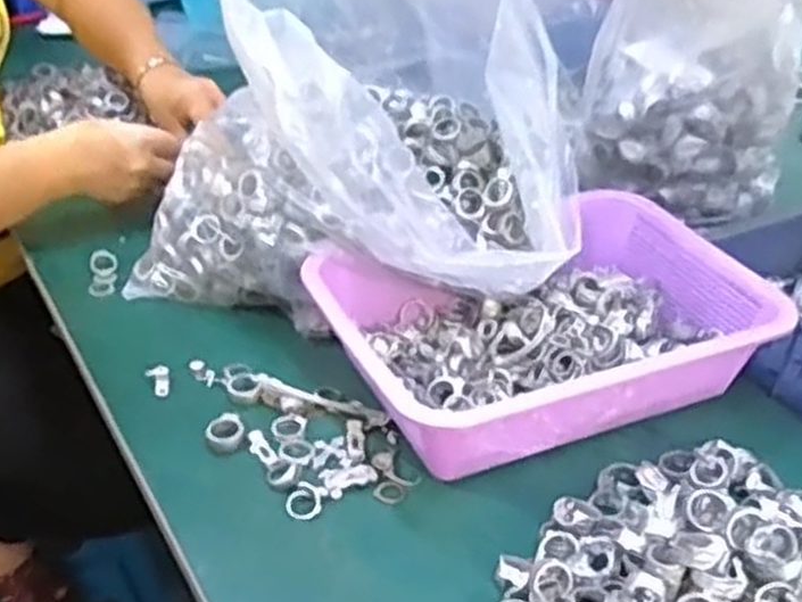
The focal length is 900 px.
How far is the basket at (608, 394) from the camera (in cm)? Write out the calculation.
Endpoints: (381, 407), (772, 285)
Actual size ≈ 30.1 cm
Apparent size = √((772 − 381)² + (407 − 285)²) = 410 px
Depth = focal length × actual size / apparent size = 900 × 30.1 / 410 = 66.1 cm
